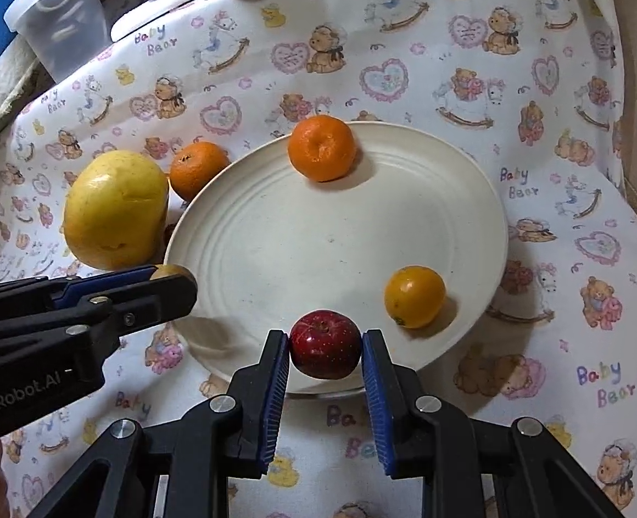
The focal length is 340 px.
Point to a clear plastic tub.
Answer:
(55, 20)

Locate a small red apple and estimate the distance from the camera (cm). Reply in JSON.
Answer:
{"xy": [325, 344], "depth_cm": 11.3}

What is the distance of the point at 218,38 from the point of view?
0.658 ft

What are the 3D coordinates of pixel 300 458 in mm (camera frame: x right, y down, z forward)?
(-8, 89, 131)

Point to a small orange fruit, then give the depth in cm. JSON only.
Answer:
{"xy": [414, 296], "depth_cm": 13.7}

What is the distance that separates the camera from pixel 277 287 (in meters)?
0.19

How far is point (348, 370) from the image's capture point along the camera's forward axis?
116 millimetres

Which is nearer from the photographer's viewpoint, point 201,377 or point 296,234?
point 201,377

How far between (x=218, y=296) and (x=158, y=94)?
6.95 inches

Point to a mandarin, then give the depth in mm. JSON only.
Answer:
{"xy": [322, 148], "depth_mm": 209}

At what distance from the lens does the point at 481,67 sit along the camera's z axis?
189 millimetres

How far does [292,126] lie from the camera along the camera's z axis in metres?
0.25

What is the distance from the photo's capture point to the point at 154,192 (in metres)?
0.20

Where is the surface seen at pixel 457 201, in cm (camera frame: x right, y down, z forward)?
(8.1, -3.4, 18.3)

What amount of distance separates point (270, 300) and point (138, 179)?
0.379ft

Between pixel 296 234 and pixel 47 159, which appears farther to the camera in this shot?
pixel 47 159

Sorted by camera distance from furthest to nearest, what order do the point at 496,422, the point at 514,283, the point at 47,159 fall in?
the point at 47,159, the point at 514,283, the point at 496,422

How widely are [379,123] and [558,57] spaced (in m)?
0.16

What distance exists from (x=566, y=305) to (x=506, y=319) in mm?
39

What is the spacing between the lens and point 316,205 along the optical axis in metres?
0.22

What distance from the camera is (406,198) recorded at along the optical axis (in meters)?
0.20
